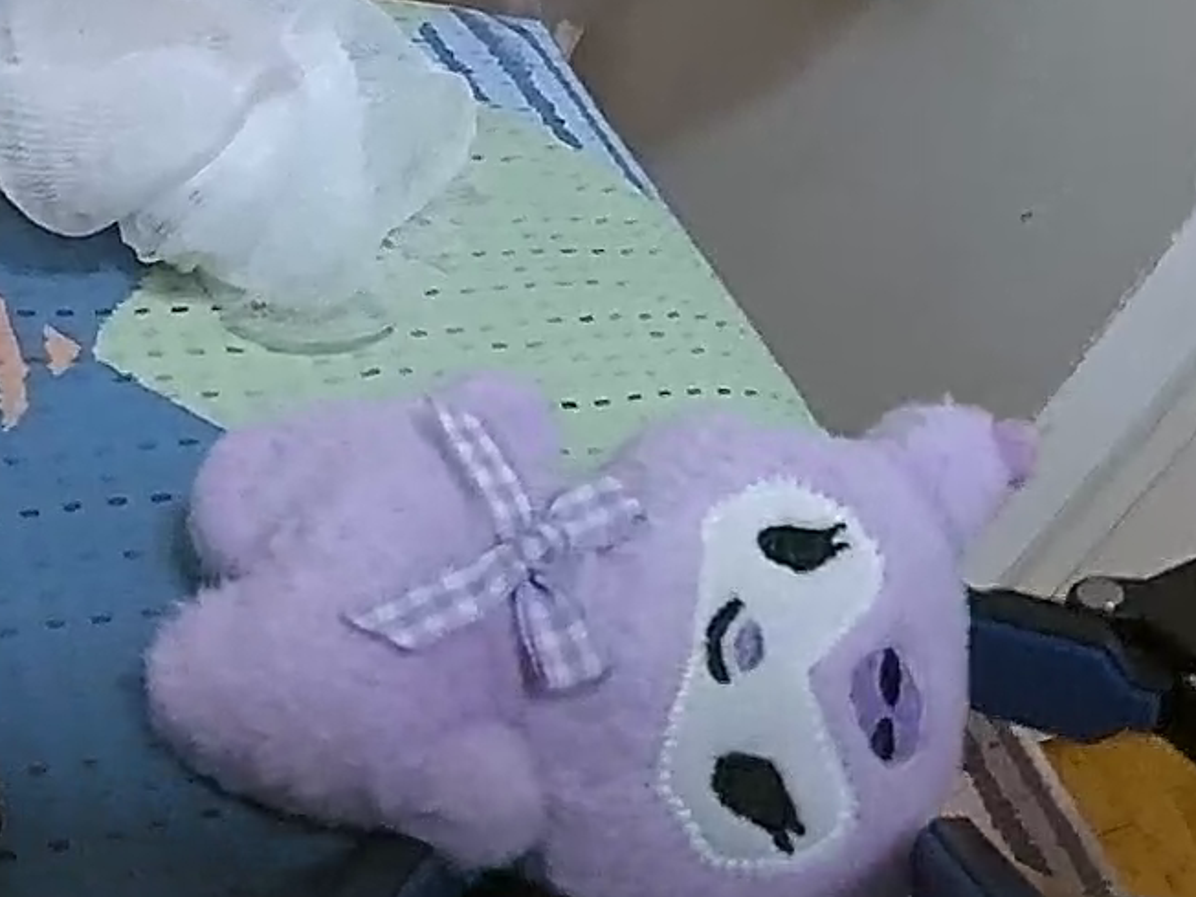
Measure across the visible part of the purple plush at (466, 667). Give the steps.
Physical span ≈ 9.9 cm
Opposite edges: (164, 627), (962, 733)
Apparent span = sqrt((962 - 164)^2 + (733 - 627)^2) = 805 px
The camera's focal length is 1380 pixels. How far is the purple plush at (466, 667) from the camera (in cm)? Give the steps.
Distance from the camera = focal length * physical span / apparent span = 1380 * 9.9 / 805 = 17.0 cm
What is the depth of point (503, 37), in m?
0.317
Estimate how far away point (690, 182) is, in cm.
98.1
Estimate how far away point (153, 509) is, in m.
0.185
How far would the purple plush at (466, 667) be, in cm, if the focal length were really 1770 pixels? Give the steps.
Distance from the camera = focal length * physical span / apparent span = 1770 * 9.9 / 805 = 21.8 cm
